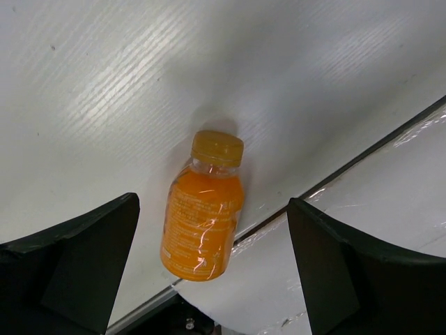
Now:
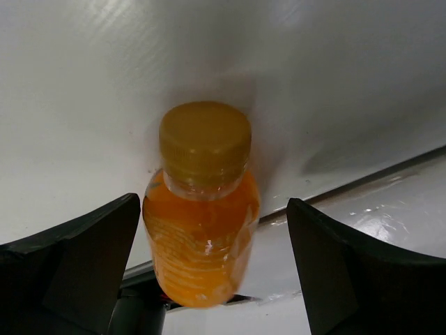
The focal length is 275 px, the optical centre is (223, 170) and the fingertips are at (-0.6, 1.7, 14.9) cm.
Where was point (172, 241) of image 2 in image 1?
[192, 211]
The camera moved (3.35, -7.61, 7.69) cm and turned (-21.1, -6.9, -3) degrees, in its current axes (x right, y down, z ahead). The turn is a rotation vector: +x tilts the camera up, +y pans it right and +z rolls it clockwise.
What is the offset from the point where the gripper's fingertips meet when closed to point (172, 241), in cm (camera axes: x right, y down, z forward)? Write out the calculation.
Same point in image 1: (192, 211)
Lens distortion: small
With the camera's turn undone = (192, 211) rotated by (21.1, 6.9, 3) degrees = (226, 108)
Disparity in y = 108 − 241 = -133 px
Pixels from centre = 108 − 170 = -62 px
Depth = (focal length × move down − pixels from centre × move ahead) / disparity = (275 × (-7.61) − (-62) × 7.69) / (-133) = (-2092.75 − (-476.78)) / (-133) = -1615.97 / (-133) = 12.2 cm
Right of the camera = (x − centre x) × depth / focal length = (172 − 223) × 12.2 / 275 = -2.3 cm
Down from the camera = (y − centre y) × depth / focal length = (241 − 170) × 12.2 / 275 = 3.1 cm
Offset = (right, down, depth) − fingertips = (-2.3, 3.1, 12.2) − (-0.6, 1.7, 14.9) = (-1.7, 1.4, -2.7) cm
Between the fingers? maybe
